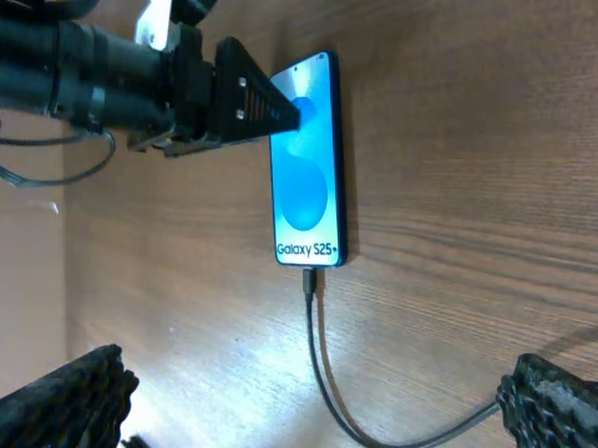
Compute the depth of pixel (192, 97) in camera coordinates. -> ~241 millimetres
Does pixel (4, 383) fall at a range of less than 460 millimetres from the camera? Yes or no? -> no
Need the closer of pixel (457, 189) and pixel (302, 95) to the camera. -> pixel (457, 189)
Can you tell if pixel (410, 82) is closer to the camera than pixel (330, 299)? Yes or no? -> yes
